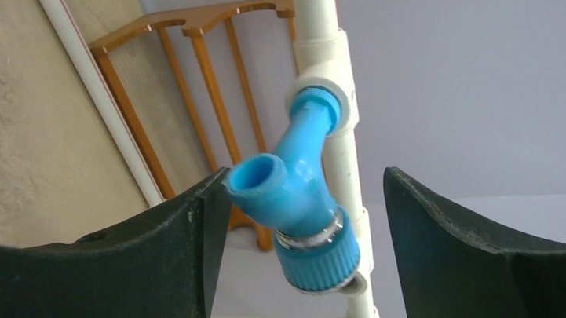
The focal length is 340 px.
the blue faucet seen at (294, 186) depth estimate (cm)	12
